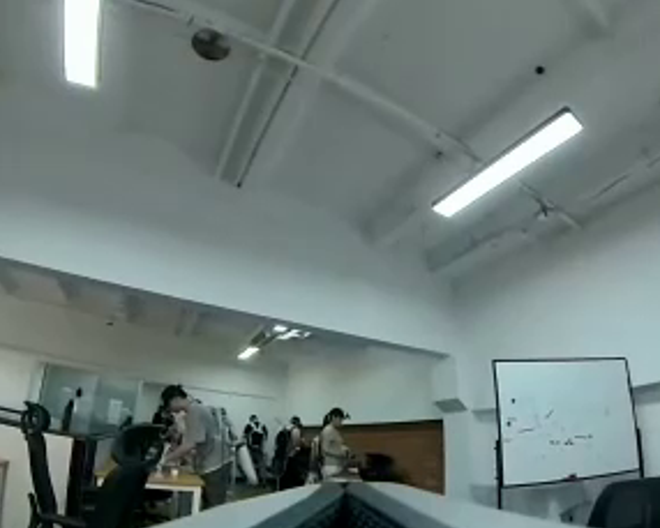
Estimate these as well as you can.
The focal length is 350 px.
The distance between the lens and the spot at pixel [462, 125] is 2.6 metres.
From the viewpoint, the spot at pixel [222, 229] is farther than the spot at pixel [573, 393] by approximately 0.9 metres.
The camera depth at the spot at pixel [38, 519] is 1.1 metres.
In camera coordinates, the spot at pixel [335, 3] has a depth of 1.8 metres.
From where the picture was taken, the spot at pixel [391, 476] is about 2.2 metres away.
